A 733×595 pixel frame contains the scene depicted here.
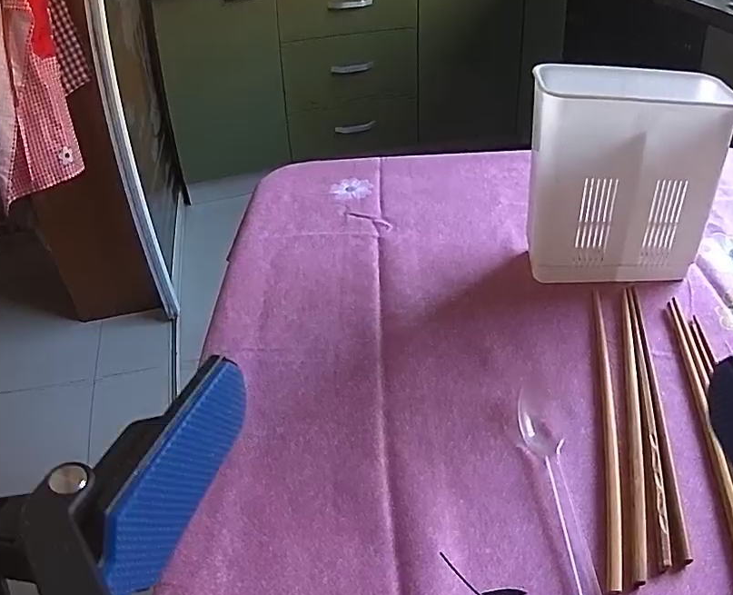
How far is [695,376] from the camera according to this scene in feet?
1.067

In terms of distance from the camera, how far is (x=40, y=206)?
4.098 feet

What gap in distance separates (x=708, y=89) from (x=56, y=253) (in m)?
1.503

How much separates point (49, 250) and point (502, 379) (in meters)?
1.384

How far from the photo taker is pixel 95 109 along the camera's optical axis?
110.2 cm

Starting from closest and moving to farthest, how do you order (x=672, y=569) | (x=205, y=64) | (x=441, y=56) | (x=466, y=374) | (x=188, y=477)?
1. (x=188, y=477)
2. (x=672, y=569)
3. (x=466, y=374)
4. (x=205, y=64)
5. (x=441, y=56)

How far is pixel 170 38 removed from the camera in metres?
1.563

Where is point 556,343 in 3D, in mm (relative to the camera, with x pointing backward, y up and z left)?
(-372, -34, -130)

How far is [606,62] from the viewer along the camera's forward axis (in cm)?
137.7

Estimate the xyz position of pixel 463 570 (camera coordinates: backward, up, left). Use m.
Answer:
(-0.260, -0.141, -0.043)

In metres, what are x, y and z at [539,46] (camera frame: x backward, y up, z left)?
(-1.713, 0.858, -0.578)

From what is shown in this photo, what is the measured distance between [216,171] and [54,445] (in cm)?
112.1

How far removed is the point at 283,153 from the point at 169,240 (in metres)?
0.546

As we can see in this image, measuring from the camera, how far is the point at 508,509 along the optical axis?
11.18 inches

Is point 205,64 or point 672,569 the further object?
point 205,64

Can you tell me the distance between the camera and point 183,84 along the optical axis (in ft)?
5.511

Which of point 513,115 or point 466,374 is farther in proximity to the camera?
point 513,115

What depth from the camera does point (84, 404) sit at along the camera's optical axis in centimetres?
128.9

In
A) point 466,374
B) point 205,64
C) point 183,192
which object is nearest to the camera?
point 466,374

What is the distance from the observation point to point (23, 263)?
1.747m

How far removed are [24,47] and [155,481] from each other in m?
1.190

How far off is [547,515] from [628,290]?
0.668 feet

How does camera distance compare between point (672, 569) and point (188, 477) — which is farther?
point (672, 569)
